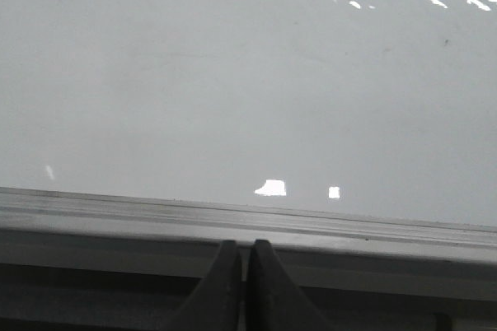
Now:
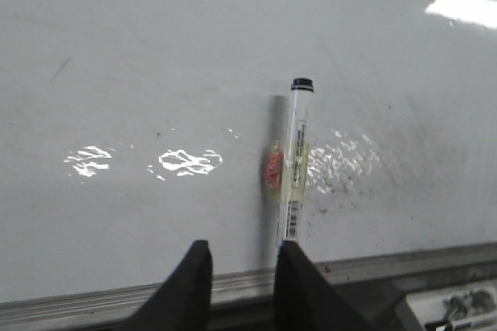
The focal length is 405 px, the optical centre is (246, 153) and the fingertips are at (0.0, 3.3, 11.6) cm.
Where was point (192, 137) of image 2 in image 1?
[489, 47]
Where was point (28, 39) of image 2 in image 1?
out of view
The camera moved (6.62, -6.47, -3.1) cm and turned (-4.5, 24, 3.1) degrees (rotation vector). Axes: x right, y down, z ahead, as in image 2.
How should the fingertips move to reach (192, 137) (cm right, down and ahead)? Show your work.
Match in image 1: (489, 47)
Lens distortion: small
Corrected for the turn = (489, 47) rotated by (4.5, -24, -3.1) degrees = (292, 22)
Disparity in y = 22 - 137 = -115 px
Pixels from centre = 22 - 153 = -131 px
Depth = (focal length * move down - pixels from centre * move ahead) / disparity = (405 * (-6.47) - (-131) * (-3.1)) / (-115) = (-2620.35 - 406.1) / (-115) = -3026.45 / (-115) = 26.3 cm
Right of the camera = (x - centre x) * depth / focal length = (192 - 246) * 26.3 / 405 = -3.5 cm
Down from the camera = (y - centre y) * depth / focal length = (137 - 153) * 26.3 / 405 = -1.0 cm
Offset = (right, down, depth) - fingertips = (-3.5, -1.0, 26.3) - (0.0, 3.3, 11.6) = (-3.5, -4.3, 14.7) cm
If I closed now, would that point be between the fingertips? no
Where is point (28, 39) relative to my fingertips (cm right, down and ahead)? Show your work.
Match in image 1: out of view, so can't triangulate
Depth by eye: about 21.9 cm
Right of the camera = (x - centre x) * depth / focal length = (28 - 246) * 21.9 / 405 = -11.8 cm
Down from the camera = (y - centre y) * depth / focal length = (39 - 153) * 21.9 / 405 = -6.2 cm
Offset = (right, down, depth) - fingertips = (-11.8, -6.2, 21.9) - (0.0, 3.3, 11.6) = (-11.8, -9.5, 10.3) cm
If I closed now, would that point be between the fingertips? no
